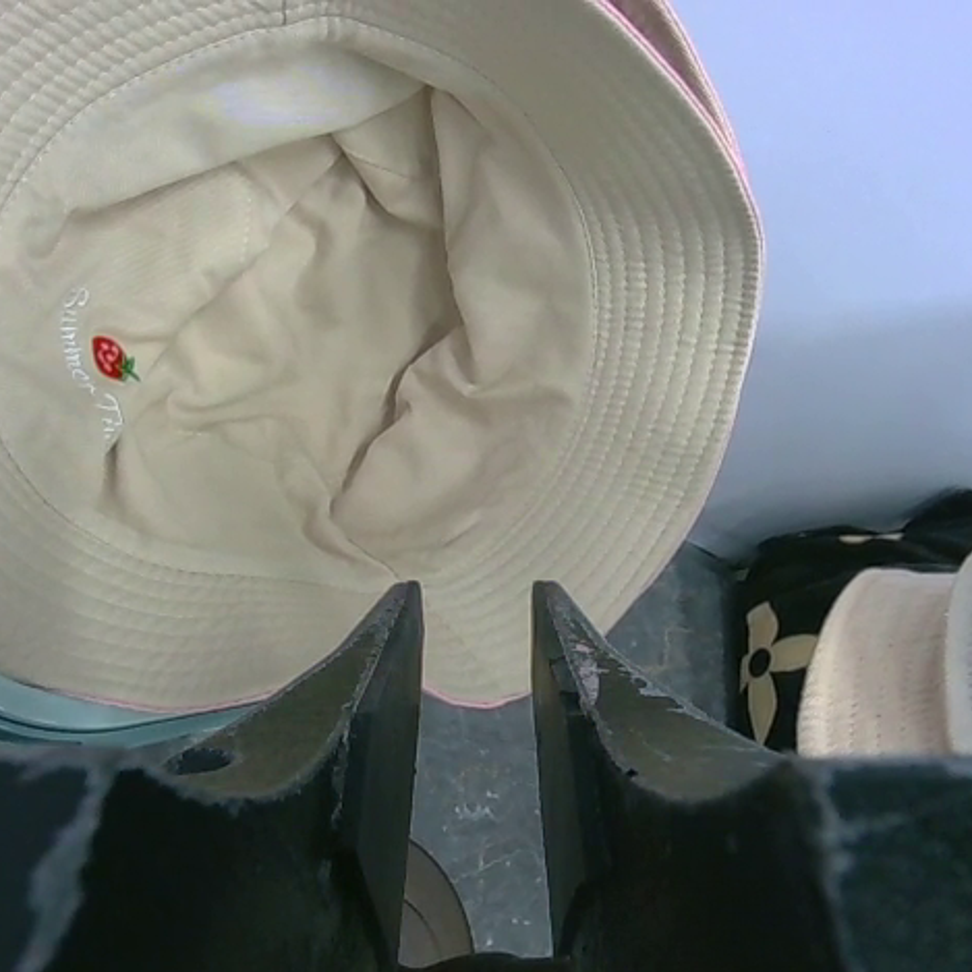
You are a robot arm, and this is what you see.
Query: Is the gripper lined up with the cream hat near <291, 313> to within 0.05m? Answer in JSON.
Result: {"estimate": false}
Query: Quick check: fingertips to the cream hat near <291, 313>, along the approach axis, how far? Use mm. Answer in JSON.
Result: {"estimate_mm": 184}
